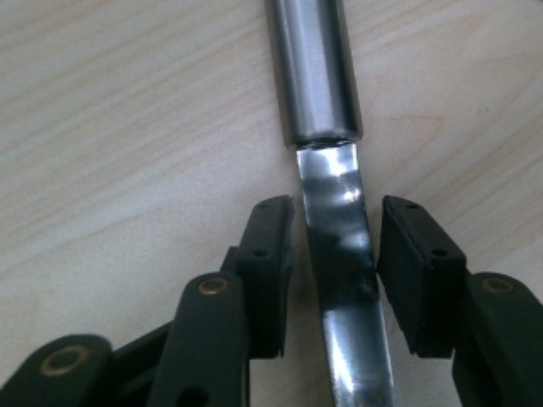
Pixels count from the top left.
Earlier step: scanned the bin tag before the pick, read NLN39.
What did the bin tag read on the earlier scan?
NLN39
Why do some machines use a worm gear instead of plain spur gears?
A worm gear gives a big speed reduction in a small space and often resists being driven backwards.
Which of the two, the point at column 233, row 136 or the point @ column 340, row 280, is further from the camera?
the point at column 233, row 136
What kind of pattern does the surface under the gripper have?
It has a light wood-grain pattern with faint streaks.
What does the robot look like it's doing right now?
It looks like it's lining up to grasp the metal piece between its fingers, or has just let go of it.
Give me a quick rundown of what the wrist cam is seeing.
A shiny metal utensil or tool with a rounded handle and a flat section lies on a pale wood-look surface. Two black gripper fingers sit on either side of the flat section. The far end of the flat part runs out of the bottom of the frame.
